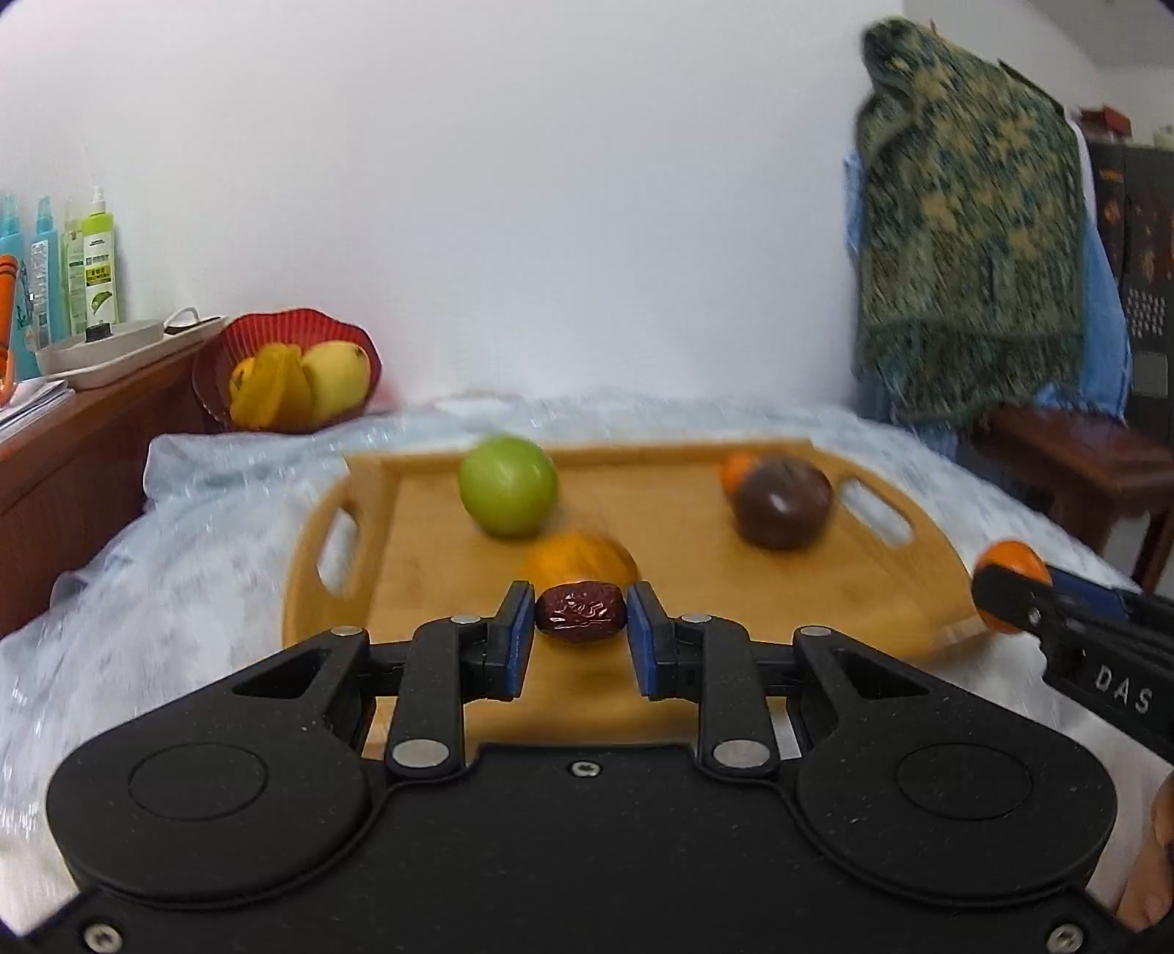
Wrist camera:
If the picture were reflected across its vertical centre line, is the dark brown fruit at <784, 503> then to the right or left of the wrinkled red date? left
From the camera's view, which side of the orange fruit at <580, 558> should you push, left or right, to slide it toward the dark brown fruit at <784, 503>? left
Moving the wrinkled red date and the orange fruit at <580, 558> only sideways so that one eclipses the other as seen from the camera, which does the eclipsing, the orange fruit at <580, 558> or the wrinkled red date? the wrinkled red date
